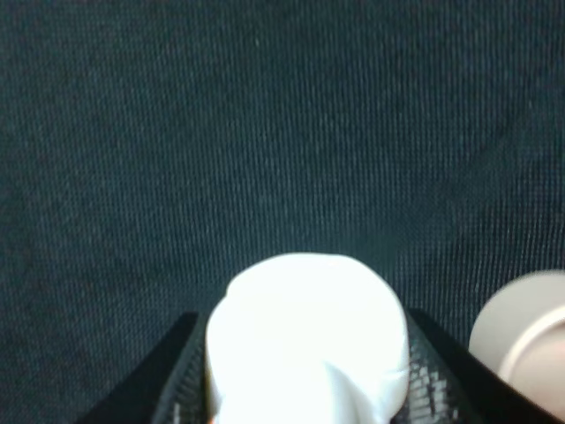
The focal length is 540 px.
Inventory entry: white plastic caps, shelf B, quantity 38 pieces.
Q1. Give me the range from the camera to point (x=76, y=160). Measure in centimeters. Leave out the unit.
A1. 19.8

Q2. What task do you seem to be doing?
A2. Gripping a white object.

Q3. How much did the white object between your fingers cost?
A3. I can't tell its price from a photo.

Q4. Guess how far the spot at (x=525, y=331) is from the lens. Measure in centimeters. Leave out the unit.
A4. 15.6

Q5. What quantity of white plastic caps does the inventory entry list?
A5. 38 pieces.

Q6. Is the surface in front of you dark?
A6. Yes, it's dark.

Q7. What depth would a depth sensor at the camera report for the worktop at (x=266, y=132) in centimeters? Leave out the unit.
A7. 19.1

